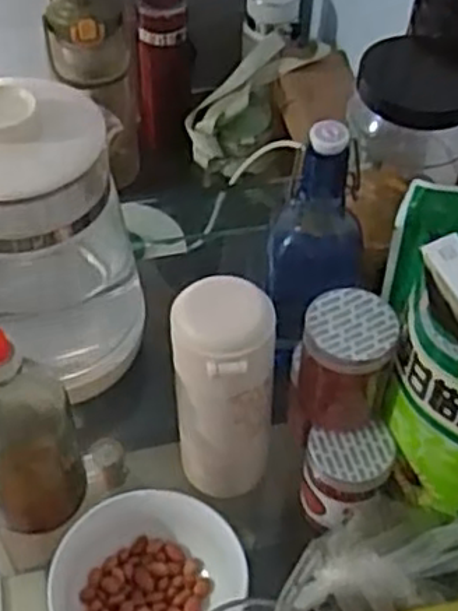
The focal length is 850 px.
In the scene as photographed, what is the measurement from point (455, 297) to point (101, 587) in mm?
298

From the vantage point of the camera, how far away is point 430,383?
504 millimetres

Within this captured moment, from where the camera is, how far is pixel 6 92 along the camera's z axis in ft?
1.815

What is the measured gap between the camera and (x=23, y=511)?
1.875 ft

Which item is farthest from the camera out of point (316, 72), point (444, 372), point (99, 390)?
point (316, 72)

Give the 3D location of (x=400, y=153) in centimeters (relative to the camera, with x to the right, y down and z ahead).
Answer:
(13.9, -12.3, 69.6)

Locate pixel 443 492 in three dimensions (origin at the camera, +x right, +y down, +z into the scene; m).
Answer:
(0.142, 0.124, 0.561)

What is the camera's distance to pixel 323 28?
1226 millimetres

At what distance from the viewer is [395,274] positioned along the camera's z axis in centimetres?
53.7

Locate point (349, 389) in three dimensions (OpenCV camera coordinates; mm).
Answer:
(79, 55, 554)

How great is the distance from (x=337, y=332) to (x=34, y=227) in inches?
8.03

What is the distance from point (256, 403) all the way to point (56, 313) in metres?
0.220

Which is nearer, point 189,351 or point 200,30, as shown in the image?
point 189,351

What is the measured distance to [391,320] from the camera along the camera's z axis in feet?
1.769

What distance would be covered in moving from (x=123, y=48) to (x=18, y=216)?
21.98 inches

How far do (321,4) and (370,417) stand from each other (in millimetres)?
800

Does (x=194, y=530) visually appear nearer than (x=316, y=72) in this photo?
Yes

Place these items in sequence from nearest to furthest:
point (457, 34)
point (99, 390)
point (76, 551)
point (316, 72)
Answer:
point (76, 551) → point (457, 34) → point (99, 390) → point (316, 72)

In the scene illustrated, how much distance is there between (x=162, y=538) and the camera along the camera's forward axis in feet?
1.919

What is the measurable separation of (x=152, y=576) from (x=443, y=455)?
0.689 feet

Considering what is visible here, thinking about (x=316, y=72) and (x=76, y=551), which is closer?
(x=76, y=551)

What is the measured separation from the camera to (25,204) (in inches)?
21.09

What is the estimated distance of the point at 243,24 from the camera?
46.72 inches
